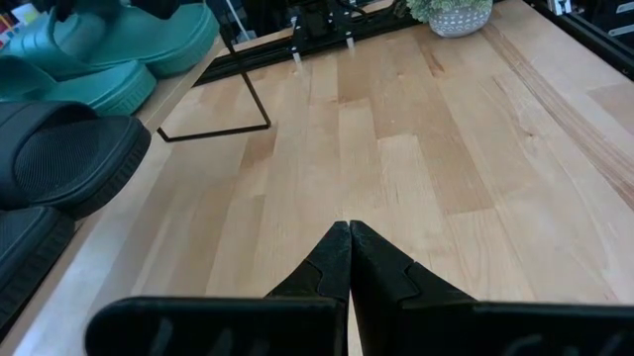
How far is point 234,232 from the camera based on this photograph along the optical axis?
370 millimetres

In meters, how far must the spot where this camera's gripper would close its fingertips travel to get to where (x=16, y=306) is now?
0.157

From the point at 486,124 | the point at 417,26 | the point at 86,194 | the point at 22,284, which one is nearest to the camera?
the point at 22,284

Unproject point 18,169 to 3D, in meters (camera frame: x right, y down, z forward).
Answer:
(-0.172, -0.007, 0.181)

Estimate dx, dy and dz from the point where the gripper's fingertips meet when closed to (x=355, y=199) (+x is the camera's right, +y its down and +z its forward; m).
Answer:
(0.028, 0.000, 0.241)

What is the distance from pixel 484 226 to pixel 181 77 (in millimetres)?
323

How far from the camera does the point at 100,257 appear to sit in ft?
1.342

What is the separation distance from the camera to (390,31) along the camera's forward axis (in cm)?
61.9

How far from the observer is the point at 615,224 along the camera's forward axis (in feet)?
0.824

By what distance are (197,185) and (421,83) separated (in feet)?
1.167

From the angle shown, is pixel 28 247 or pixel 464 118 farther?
pixel 464 118

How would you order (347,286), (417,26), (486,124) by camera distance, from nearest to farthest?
1. (347,286)
2. (486,124)
3. (417,26)

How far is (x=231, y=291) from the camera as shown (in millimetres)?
316

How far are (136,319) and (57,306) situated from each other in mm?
461

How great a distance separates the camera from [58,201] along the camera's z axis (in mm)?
174

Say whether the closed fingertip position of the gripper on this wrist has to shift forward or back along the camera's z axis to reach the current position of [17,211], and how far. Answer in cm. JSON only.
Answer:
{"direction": "forward", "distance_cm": 6.4}

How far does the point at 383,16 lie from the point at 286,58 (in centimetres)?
21.2

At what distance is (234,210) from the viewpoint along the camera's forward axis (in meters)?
0.396

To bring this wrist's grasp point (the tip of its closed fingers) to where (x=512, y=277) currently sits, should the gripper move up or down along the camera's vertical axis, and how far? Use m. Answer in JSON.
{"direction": "down", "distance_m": 0.056}

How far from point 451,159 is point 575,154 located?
11.2 centimetres

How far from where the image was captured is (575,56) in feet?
1.340

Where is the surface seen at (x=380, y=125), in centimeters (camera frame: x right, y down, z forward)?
(8.1, -7.5, 42.6)

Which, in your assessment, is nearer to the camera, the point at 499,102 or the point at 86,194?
the point at 86,194

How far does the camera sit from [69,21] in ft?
1.071

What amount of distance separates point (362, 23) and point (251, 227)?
1.598 feet

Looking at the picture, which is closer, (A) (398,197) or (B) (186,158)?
(A) (398,197)

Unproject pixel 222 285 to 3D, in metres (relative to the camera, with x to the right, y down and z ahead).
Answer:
(-0.099, 0.105, 0.324)
